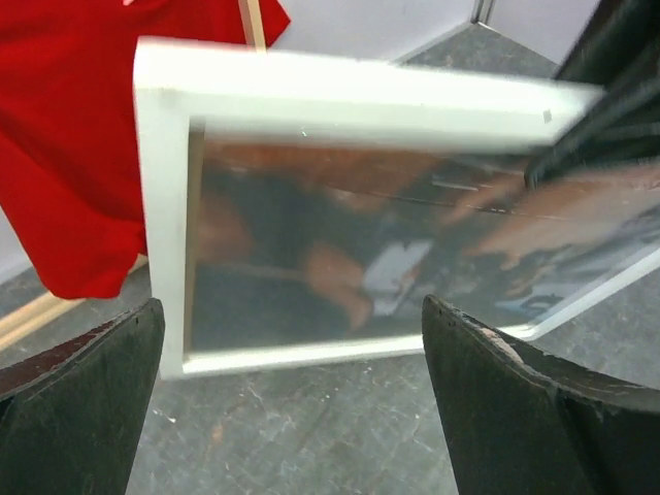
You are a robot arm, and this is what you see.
the depth at pixel 238,298, in mm? Just the number.
Answer:
323
Which one's nearer, pixel 352,343 or pixel 470,410?
Answer:
pixel 470,410
Looking at this photo, what's the depth of pixel 140,421, in mm? Just the number.
Answer:
122
Could you tell me how far apart pixel 470,410 and pixel 481,89 really are, in mm? Just the number.
Answer:
159
how far away is pixel 186,284 from the camera in this shot
(Unit: mm) Just the number.
Answer:
286
Please tell me whether pixel 539,189 or pixel 481,89 is farther from the camera.
Answer:
pixel 539,189
